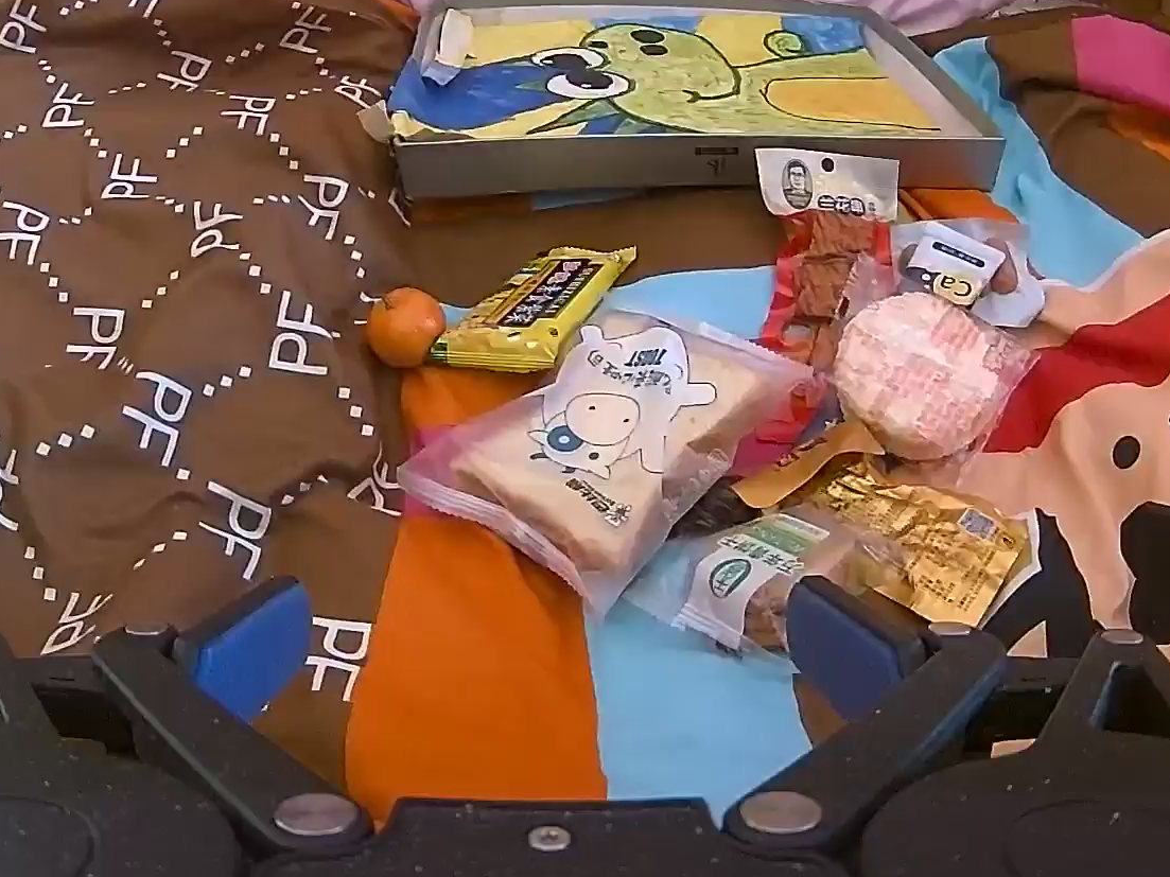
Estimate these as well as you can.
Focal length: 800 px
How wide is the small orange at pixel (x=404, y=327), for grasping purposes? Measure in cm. Roughly 3.1 centimeters.
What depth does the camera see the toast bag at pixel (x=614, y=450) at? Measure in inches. Roughly 10.9 inches.
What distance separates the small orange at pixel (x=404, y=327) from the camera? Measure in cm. Roughly 32.8 centimeters.
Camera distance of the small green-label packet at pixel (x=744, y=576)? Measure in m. Roughly 0.227 meters.
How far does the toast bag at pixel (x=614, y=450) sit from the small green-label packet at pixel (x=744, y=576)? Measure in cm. Roughly 7.0 centimeters.
